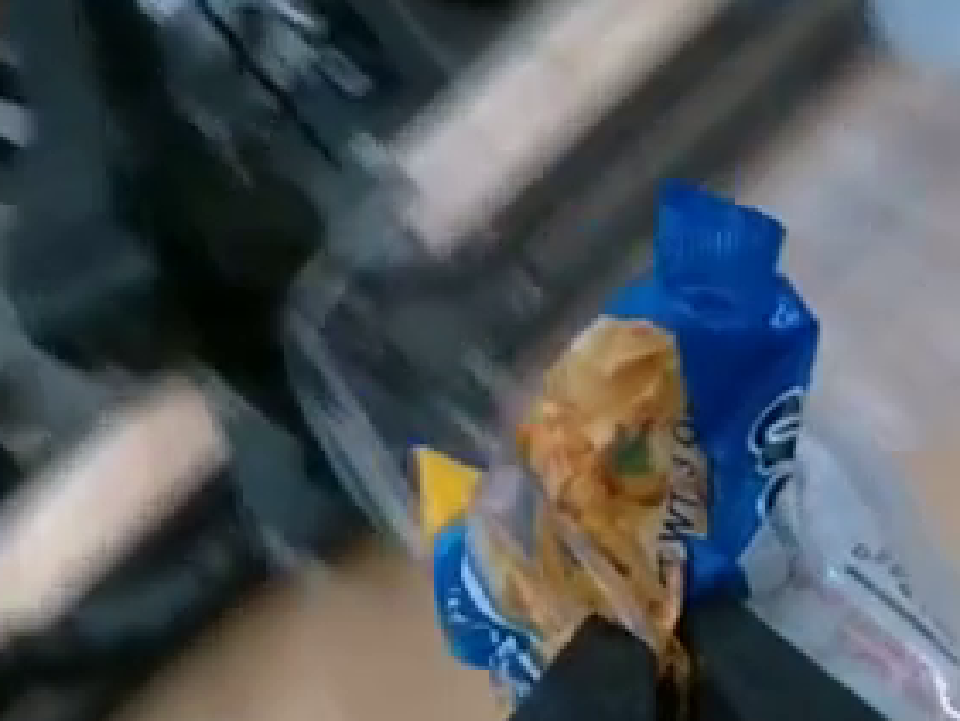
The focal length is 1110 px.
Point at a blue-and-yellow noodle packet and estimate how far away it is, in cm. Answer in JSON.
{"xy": [606, 527], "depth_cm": 10.1}
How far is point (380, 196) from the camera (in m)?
0.520
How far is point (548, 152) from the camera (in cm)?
48.5
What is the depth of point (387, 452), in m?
0.400
